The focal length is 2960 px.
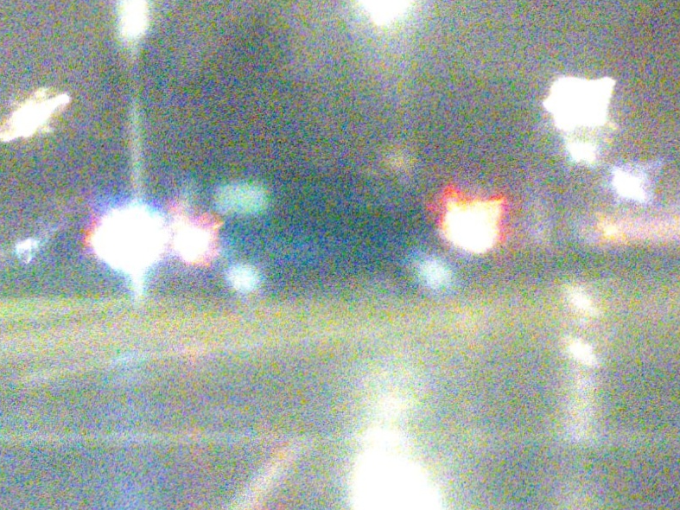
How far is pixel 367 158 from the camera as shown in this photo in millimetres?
26279

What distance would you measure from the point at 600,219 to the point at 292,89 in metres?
2.97

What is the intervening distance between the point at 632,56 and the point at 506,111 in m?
1.22

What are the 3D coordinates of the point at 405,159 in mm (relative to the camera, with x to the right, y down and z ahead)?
(587, -844, 26308)

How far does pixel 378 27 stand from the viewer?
26299 mm

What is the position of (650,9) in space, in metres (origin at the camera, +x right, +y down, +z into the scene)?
(2.76, -2.18, 26.33)

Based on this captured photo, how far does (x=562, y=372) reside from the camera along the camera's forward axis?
26455 mm

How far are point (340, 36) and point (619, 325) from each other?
3.56 m

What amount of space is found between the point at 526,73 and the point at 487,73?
344mm

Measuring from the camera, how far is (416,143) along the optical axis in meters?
26.3

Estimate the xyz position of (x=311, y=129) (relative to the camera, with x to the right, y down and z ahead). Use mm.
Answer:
(-255, -1111, 26318)

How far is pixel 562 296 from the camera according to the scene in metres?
26.3

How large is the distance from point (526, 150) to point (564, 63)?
2.77 feet

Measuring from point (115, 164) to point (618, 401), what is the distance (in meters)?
26.0

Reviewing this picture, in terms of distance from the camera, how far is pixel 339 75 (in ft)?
86.3

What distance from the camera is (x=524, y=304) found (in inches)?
1036

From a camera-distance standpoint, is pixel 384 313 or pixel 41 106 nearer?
pixel 384 313

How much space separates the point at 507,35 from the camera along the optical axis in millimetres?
26236

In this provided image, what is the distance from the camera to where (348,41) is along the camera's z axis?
86.9 ft

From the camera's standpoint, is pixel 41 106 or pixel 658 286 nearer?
pixel 658 286
